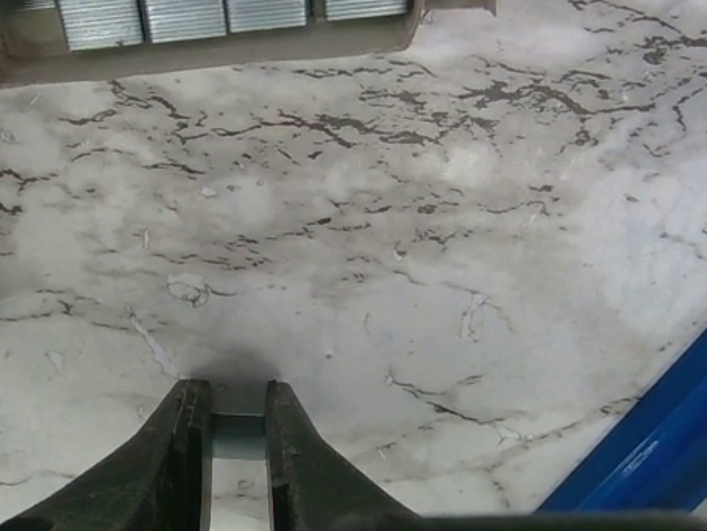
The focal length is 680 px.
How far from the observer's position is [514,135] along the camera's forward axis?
0.127 metres

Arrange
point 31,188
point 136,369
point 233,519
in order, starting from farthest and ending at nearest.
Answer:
point 233,519 > point 136,369 > point 31,188

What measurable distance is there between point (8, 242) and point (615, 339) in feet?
0.416

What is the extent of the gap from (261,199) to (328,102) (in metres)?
0.022

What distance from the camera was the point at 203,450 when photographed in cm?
11.7

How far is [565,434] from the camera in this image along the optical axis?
163 millimetres

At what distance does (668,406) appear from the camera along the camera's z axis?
154mm

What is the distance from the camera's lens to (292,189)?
12.7 centimetres

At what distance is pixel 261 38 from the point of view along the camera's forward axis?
0.366 feet

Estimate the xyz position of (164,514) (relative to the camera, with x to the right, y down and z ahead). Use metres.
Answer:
(-0.023, 0.030, 0.078)

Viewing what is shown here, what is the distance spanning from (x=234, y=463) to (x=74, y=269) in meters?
0.061

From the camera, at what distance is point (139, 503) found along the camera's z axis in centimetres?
7.6

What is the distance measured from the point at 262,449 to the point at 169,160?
0.229 feet

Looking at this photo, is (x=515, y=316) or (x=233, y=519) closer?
(x=515, y=316)

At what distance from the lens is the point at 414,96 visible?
0.122 m

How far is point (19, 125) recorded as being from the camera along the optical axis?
0.116m

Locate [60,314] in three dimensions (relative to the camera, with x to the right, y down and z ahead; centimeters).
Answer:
(-6.1, 1.0, 13.5)

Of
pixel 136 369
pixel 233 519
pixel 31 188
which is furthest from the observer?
pixel 233 519

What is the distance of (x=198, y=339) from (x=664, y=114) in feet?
0.319

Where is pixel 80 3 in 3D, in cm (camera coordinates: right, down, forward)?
(-4.2, -4.1, 10.3)

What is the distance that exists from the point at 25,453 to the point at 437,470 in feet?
0.327

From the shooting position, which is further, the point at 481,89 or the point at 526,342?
the point at 526,342
